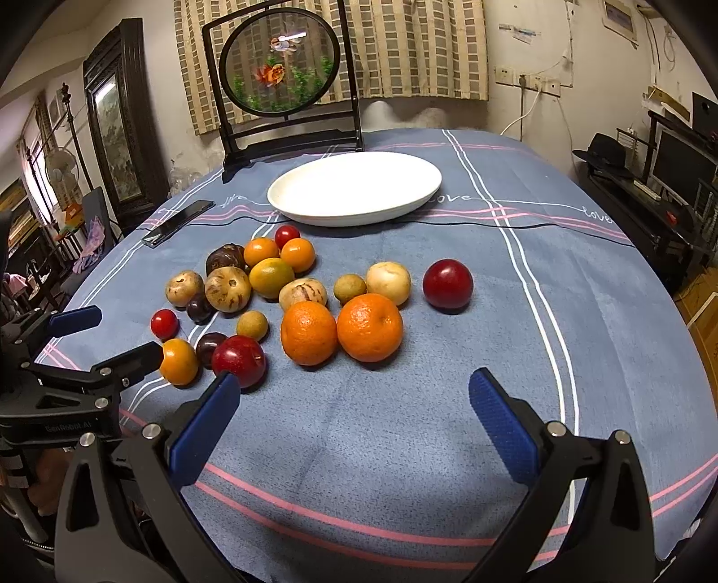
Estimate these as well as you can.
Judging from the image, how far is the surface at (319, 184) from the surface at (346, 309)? 0.327 m
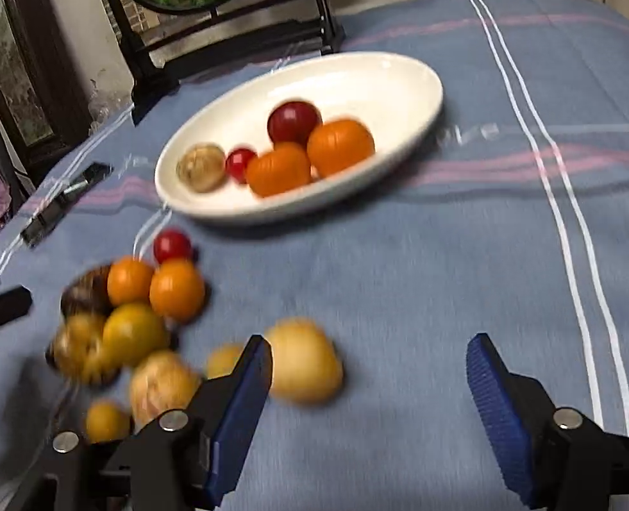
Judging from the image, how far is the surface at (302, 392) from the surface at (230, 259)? 0.127 m
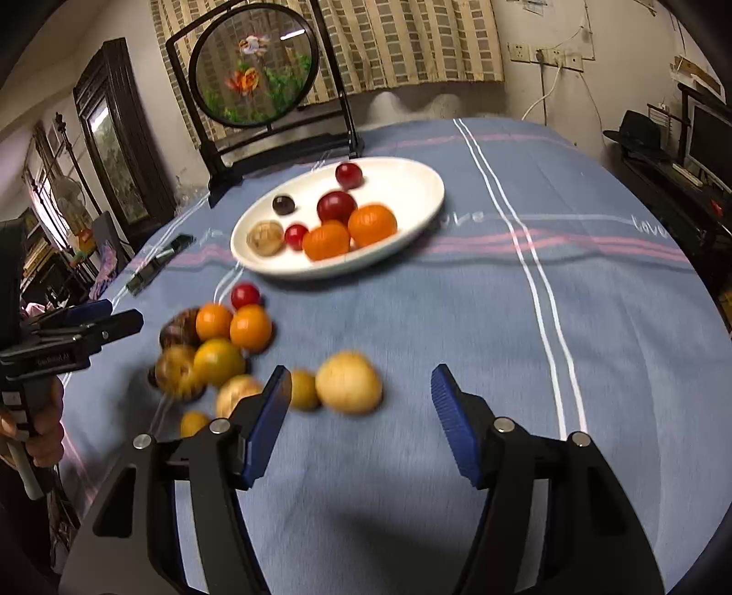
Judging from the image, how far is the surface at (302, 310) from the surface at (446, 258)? 0.132 m
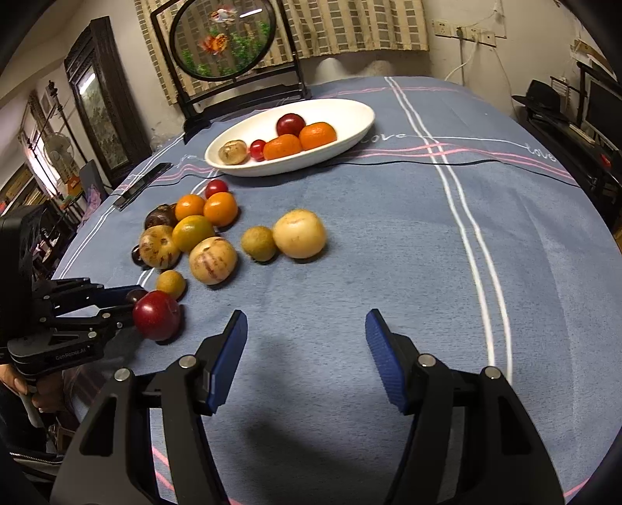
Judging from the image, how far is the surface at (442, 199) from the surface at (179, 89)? 0.705 m
